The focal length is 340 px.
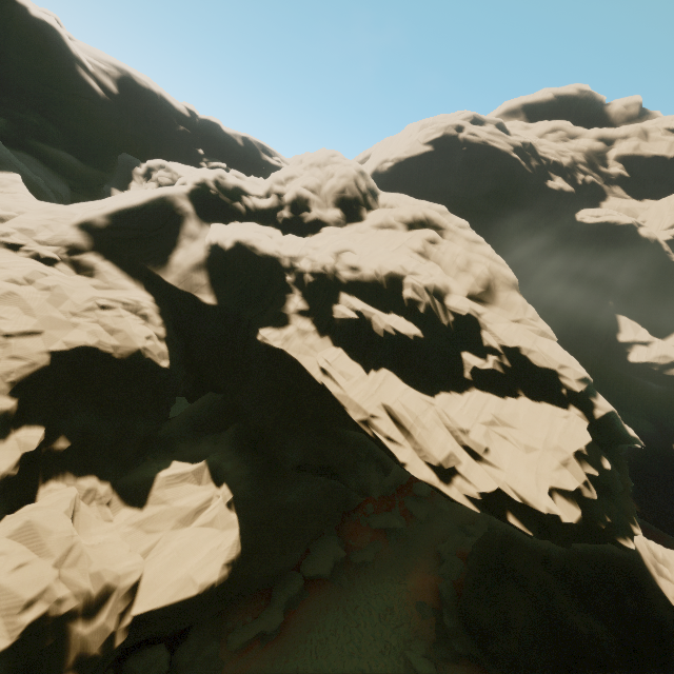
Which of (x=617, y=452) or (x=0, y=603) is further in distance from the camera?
(x=617, y=452)

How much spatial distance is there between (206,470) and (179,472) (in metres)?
1.43

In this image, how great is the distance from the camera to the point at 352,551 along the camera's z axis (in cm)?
2627

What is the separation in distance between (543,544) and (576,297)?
144 feet

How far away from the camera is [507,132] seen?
6581cm

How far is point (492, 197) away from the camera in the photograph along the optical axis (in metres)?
60.1

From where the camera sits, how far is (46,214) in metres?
21.4

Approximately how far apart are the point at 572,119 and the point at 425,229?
3324 inches

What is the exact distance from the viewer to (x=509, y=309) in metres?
21.3

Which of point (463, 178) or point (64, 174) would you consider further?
point (463, 178)

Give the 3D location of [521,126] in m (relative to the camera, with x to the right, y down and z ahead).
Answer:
(40.65, -46.21, 74.12)

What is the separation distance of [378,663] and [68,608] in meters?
16.8

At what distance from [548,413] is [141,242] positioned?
27737mm

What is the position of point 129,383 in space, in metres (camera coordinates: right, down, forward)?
(-11.50, 2.59, 18.64)

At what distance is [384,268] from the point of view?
68.8ft

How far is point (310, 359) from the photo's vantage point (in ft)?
65.8

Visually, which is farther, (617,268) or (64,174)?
(617,268)

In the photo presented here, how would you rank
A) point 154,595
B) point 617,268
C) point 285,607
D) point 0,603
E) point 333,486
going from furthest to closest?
1. point 617,268
2. point 333,486
3. point 285,607
4. point 154,595
5. point 0,603

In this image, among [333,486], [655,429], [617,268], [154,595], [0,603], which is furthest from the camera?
[617,268]

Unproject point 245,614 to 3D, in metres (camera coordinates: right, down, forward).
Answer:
(-4.90, 14.92, 18.12)

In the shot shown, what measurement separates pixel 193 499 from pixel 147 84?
50.5 metres

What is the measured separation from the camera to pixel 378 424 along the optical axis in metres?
16.2

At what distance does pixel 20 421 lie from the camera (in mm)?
14039
